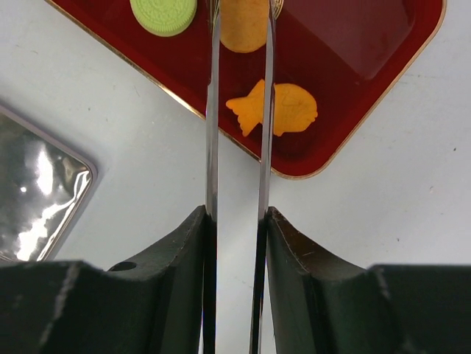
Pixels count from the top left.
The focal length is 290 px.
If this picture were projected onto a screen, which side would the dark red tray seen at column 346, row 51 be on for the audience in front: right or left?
right
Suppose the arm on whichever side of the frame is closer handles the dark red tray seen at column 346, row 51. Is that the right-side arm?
yes
